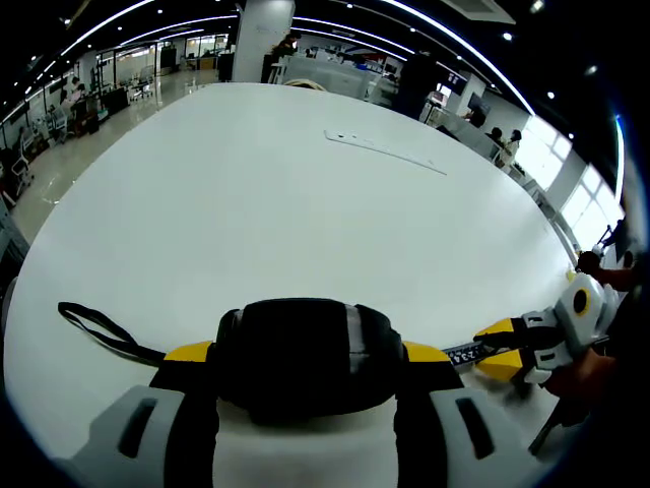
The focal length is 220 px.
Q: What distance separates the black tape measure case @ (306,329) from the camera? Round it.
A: Maybe 7 centimetres.
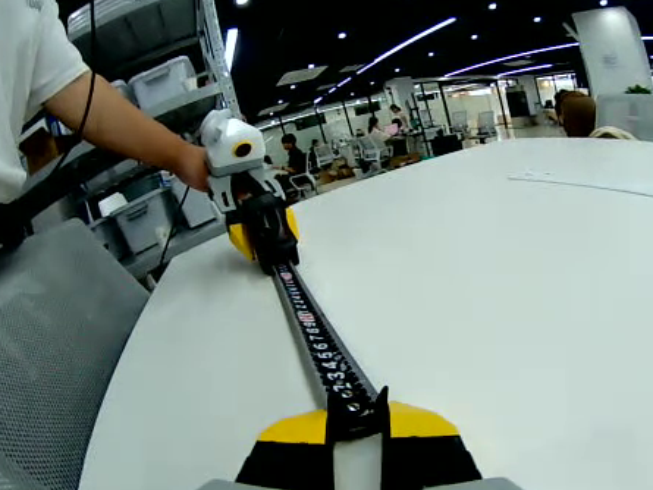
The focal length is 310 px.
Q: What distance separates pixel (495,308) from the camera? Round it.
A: Maybe 16 centimetres.
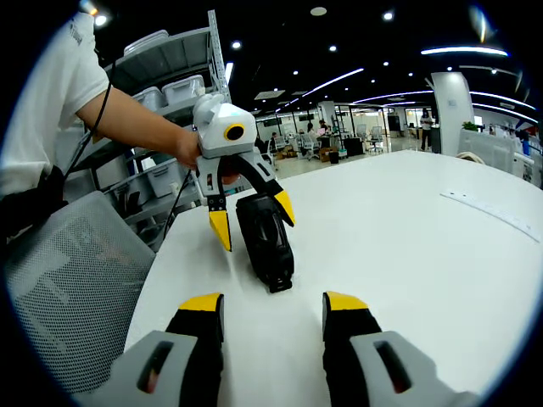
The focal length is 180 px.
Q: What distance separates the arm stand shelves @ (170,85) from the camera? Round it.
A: Maybe 84 centimetres.
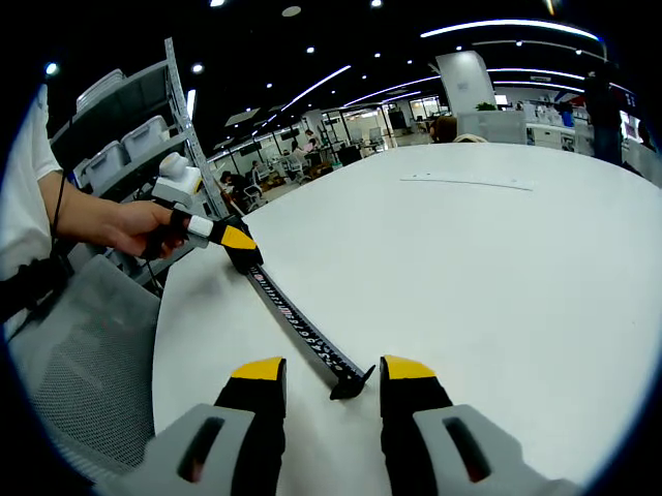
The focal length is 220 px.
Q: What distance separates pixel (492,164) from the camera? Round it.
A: Maybe 40 centimetres.
